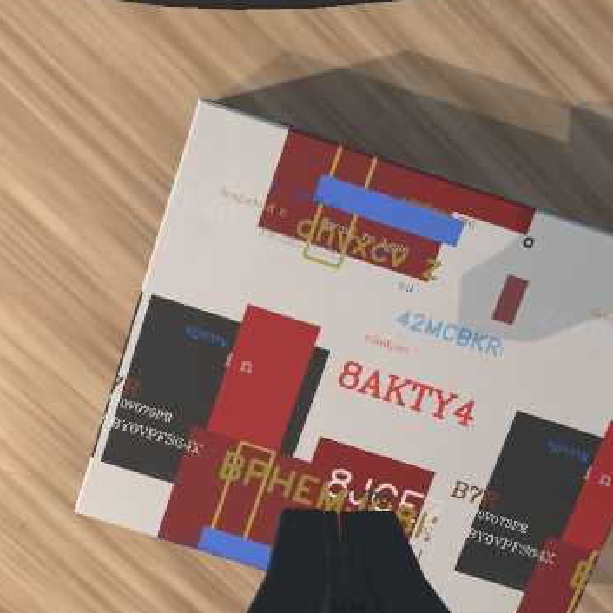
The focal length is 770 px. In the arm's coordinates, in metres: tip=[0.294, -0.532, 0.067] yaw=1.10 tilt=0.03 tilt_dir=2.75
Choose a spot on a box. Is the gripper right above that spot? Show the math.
Box: at (389, 369)
Going straight down, the gripper lands at: (321, 399)
Offset right in the image ≈ 0.018 m
Offset up in the image ≈ 0.009 m
Image right, in the arm's axes = (cos(yaw), sin(yaw)) = (cos(1.10), sin(1.10)) = (0.454, 0.891)
Image up, in the arm's axes = (-sin(yaw), cos(yaw)) = (-0.891, 0.454)
Move = offset right * image right + offset up * image up = 0.018 * (0.454, 0.891) + 0.009 * (-0.891, 0.454) = (0.000, 0.020) m
Target = tip + move = (0.294, -0.532) + (0.000, 0.020) = (0.294, -0.512) m
Distance to move = sqrt(0.000^2 + 0.020^2) = 0.02000 m
Lined up (within 0.02 m)? 0.02000 >= 0.02, so no
